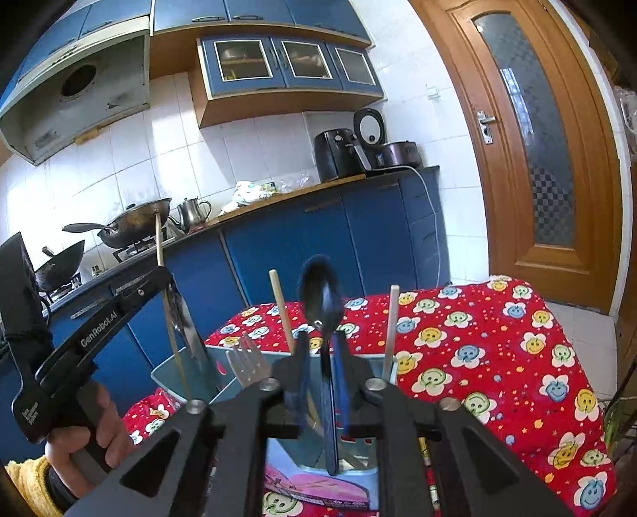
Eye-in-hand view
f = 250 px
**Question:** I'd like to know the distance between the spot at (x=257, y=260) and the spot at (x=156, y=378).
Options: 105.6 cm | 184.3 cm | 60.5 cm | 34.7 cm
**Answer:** 60.5 cm

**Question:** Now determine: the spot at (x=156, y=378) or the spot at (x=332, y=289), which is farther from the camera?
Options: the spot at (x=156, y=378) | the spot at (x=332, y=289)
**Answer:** the spot at (x=156, y=378)

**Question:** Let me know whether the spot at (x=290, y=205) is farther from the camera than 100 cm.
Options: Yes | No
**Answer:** No

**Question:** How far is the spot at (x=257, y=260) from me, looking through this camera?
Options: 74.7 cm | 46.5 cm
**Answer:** 74.7 cm

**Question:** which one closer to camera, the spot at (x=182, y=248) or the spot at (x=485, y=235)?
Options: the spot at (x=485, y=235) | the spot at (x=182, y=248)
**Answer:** the spot at (x=182, y=248)

